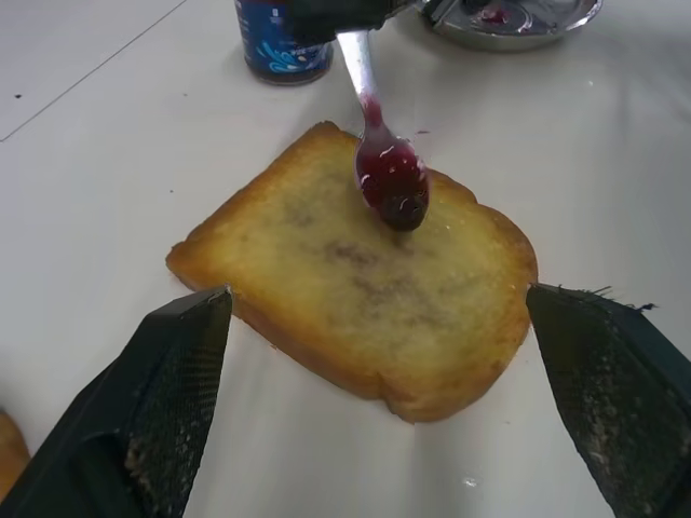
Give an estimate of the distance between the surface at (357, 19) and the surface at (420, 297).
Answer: It comes to 10.6 cm.
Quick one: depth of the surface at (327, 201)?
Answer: Approximately 19.5 cm.
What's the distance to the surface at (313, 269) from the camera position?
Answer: Depth: 17.4 cm.
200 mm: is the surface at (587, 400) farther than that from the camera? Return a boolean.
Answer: false
